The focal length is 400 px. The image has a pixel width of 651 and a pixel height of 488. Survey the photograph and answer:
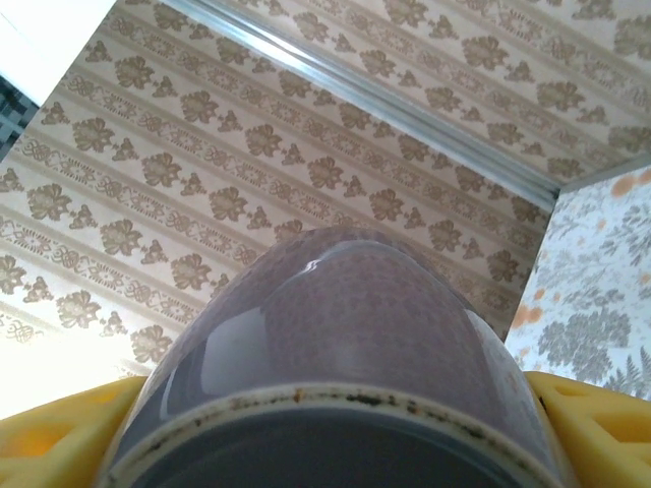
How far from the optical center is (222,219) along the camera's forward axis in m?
0.733

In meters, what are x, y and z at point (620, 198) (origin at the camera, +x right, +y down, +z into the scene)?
(0.449, -0.069, 0.603)

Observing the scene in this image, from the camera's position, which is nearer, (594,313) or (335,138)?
(594,313)

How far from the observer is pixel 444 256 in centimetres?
79.1

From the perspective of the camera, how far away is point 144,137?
28.68 inches

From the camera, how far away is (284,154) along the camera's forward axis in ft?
2.514

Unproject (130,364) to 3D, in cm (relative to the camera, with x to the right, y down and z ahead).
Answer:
(-34.0, 20.8, 67.8)

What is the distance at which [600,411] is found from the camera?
7.0 cm

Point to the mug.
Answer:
(346,336)

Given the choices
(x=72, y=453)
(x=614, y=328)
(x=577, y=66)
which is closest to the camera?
(x=72, y=453)

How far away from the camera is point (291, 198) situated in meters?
0.758

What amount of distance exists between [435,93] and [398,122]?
100mm

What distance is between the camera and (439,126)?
791 millimetres

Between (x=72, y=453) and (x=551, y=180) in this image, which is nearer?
(x=72, y=453)

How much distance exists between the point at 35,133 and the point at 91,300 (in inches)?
12.41

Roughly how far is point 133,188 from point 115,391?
716 millimetres

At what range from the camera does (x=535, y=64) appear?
0.568m

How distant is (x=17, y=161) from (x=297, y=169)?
1.614ft
